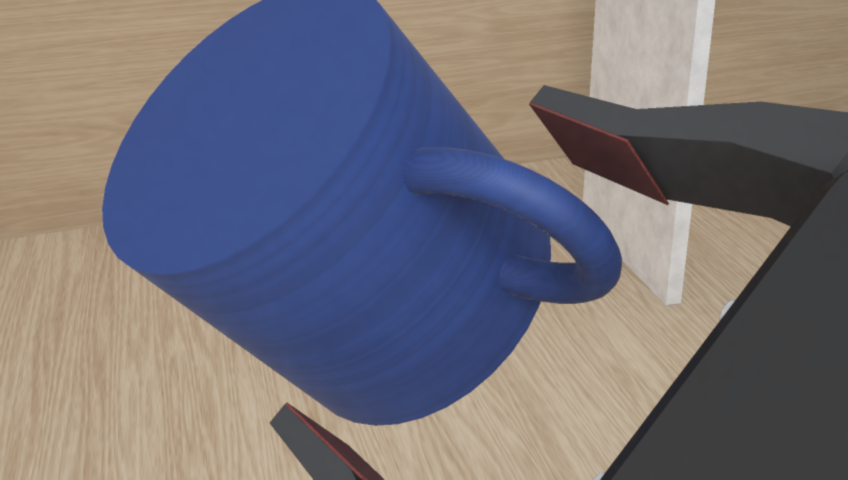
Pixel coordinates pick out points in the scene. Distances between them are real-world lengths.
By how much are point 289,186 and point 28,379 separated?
210.2 cm

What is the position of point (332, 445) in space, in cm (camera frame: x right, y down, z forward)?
(-1.9, 4.2, 20.7)

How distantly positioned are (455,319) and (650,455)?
10.0cm

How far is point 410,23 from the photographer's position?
293.5 cm

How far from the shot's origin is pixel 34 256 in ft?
8.751

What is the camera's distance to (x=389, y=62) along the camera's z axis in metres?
0.218

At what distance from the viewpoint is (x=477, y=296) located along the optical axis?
0.246 m

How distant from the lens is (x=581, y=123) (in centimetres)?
21.7

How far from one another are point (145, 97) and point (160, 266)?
264.8 centimetres

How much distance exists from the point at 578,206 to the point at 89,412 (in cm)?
197.2

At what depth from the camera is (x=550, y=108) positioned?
22.5 centimetres

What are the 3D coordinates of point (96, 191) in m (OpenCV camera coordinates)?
(-0.900, -0.133, 2.801)

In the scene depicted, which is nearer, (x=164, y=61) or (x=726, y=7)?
(x=164, y=61)

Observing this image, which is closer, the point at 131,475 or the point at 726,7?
the point at 131,475

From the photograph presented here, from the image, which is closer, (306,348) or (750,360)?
(750,360)

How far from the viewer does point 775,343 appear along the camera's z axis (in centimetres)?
14.7

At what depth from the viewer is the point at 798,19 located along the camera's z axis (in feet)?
11.240
